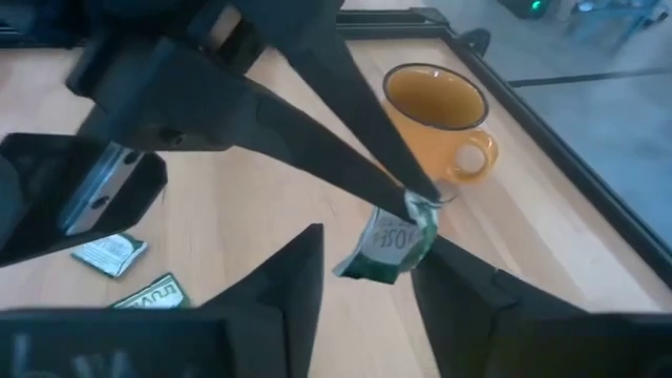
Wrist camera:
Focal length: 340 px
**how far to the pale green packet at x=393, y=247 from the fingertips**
0.6 inches

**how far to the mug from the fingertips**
12.2 inches

